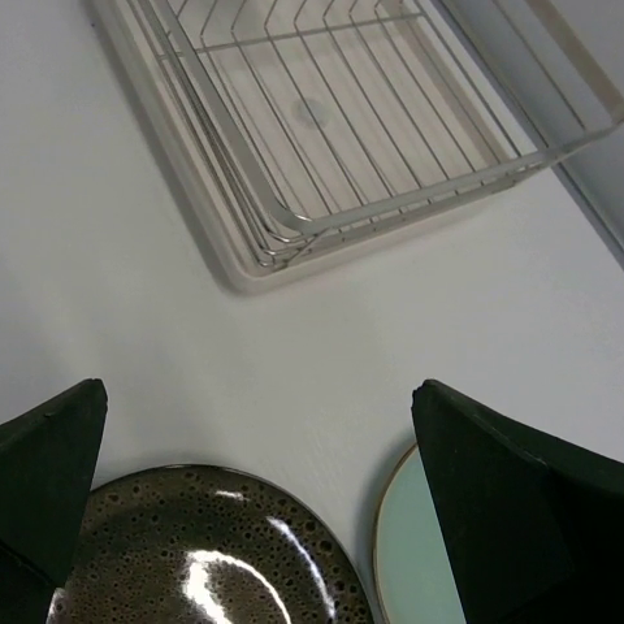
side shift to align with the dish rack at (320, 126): right 5cm
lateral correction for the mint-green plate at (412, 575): right
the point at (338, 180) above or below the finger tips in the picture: above
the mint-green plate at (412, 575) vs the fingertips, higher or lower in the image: lower
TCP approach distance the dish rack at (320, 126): 36cm
